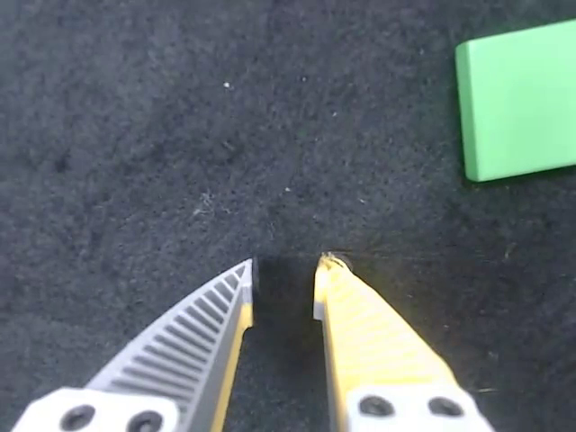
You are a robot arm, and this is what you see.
Which sits closer to the camera, point (x=274, y=346) or point (x=166, y=383), in this frame?
Should be point (x=166, y=383).

What's the 3D distance point (x=166, y=383) to the black table cloth at (x=136, y=134), in mm?
Close to 67 millimeters.

Give me the range from the camera to the black table cloth at (x=136, y=134). In mm, please.
114 millimeters from the camera.

what is distance of point (x=17, y=43) to the camera
In mm, please.
It's 108 millimeters away.

What's the camera's distance to point (x=310, y=301), in mm?
Somewhere near 125 millimeters.

